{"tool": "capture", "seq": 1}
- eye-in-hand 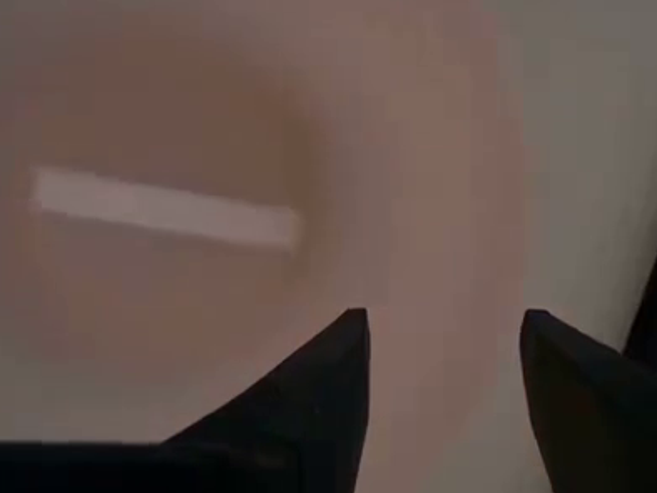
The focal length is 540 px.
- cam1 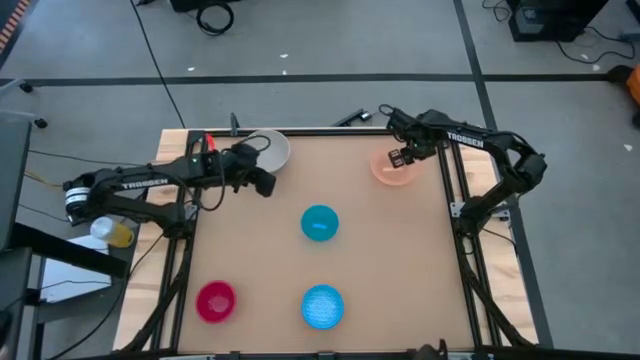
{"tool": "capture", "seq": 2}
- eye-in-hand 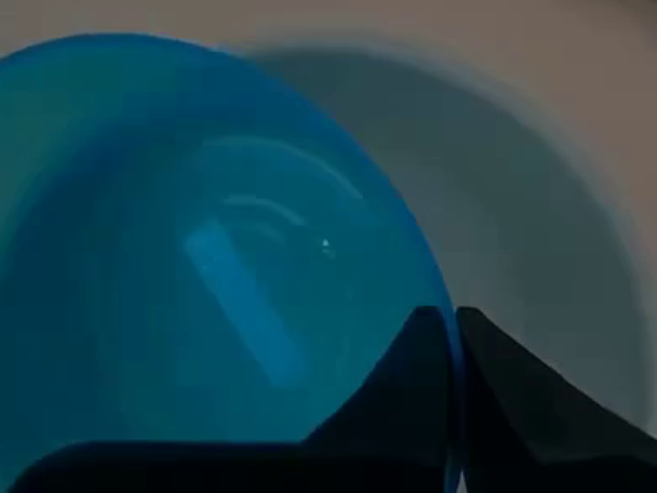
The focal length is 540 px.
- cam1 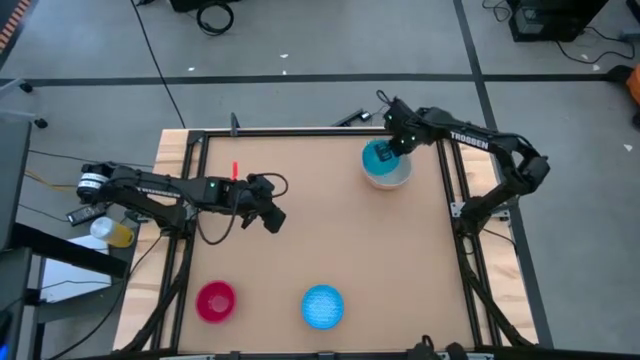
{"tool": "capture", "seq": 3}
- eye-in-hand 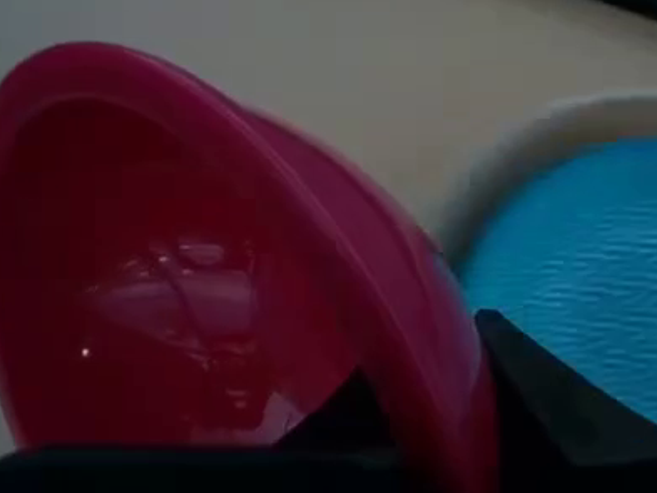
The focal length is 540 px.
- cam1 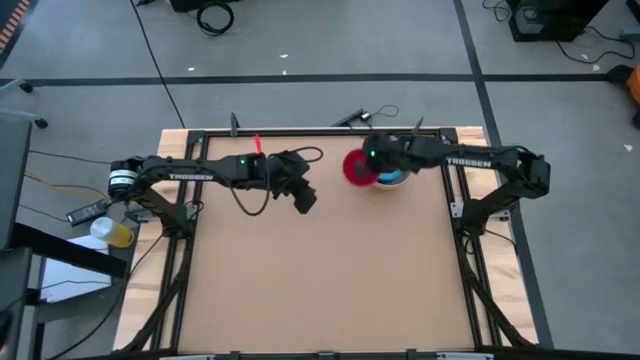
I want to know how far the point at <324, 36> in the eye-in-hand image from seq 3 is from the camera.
It's about 11 in away.
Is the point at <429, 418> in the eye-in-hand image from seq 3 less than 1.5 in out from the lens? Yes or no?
no
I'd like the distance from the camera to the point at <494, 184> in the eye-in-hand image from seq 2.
Somewhere near 8 in.
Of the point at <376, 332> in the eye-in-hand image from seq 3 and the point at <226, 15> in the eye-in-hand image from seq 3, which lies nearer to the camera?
The point at <376, 332> in the eye-in-hand image from seq 3.
